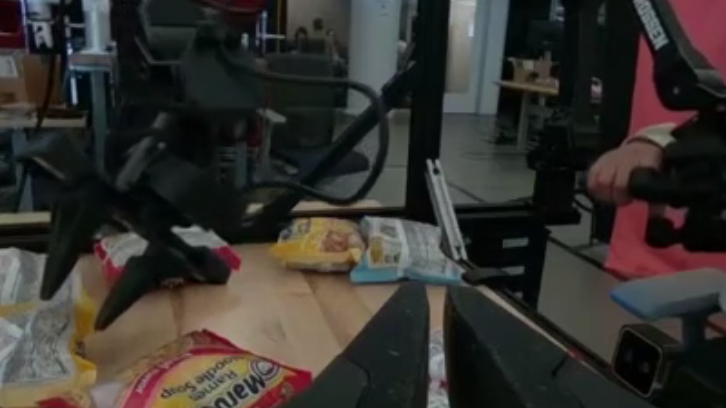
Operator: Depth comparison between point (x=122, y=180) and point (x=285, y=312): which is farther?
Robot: point (x=285, y=312)
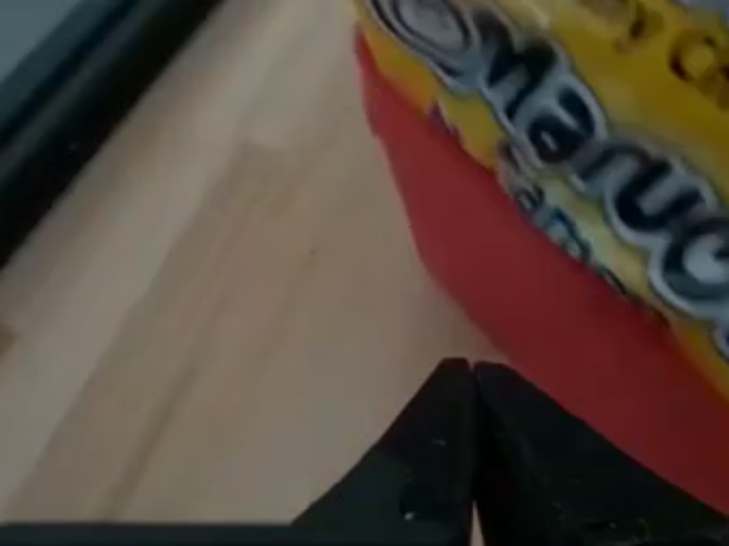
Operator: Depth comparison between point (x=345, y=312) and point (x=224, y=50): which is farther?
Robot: point (x=224, y=50)
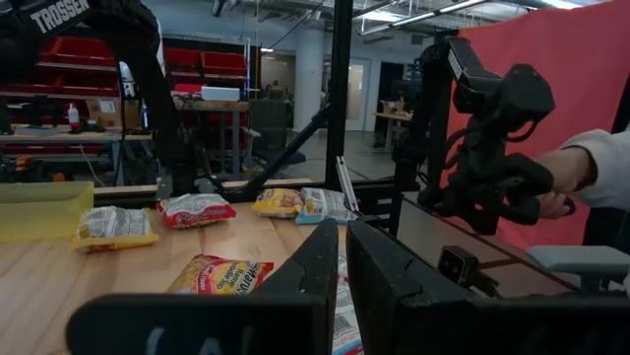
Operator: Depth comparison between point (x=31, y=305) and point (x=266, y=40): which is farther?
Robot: point (x=266, y=40)
